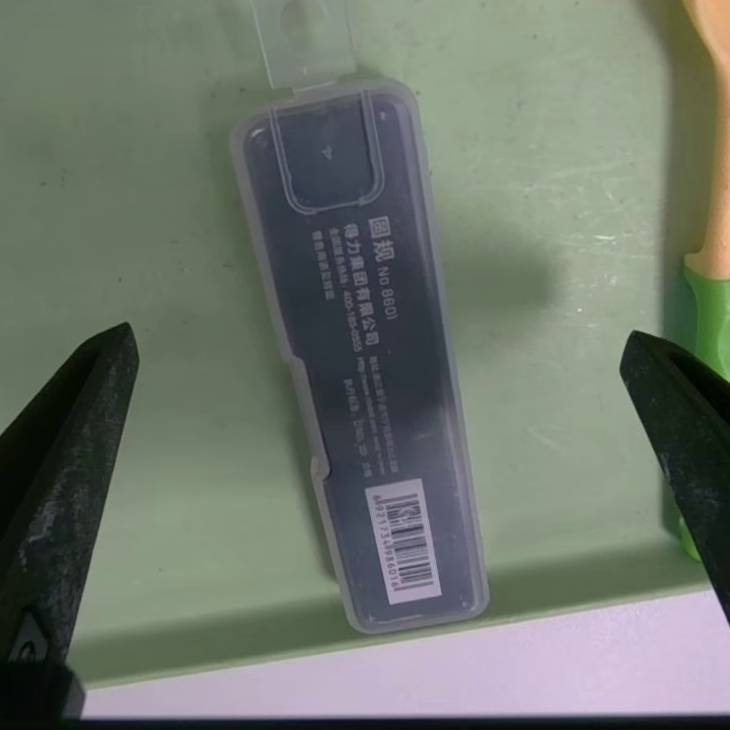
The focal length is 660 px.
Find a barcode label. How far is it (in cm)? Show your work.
Position in the image: (397, 505)
Endpoints: (377, 547), (431, 536)
Apparent span = √((431 - 377)² + (547 - 536)²) = 55 px
Actual span ≈ 1.3 cm
Distance = focal length × actual span / apparent span = 660 × 1.3 / 55 = 15.6 cm
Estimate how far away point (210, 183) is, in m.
0.136
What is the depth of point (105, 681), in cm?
17.6
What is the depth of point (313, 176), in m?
0.122
